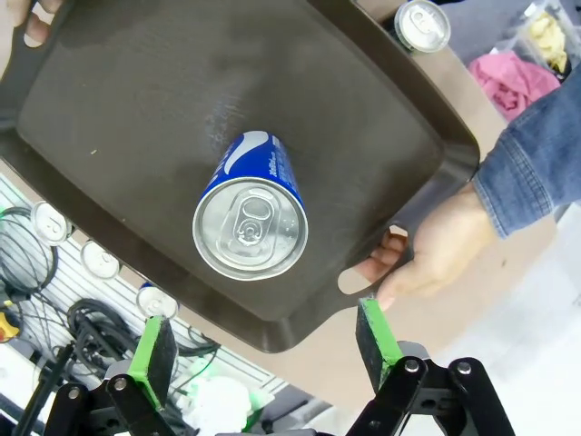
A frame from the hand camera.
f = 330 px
Which is nearer to us in this shot, the surface at <520, 341> or the surface at <264, 203>?
=> The surface at <264, 203>
Give me the depth of the can near <250, 228>. I need it in m.
=> 0.203m
Which is farther out, the surface at <487, 86> or the surface at <273, 371>?
=> The surface at <487, 86>
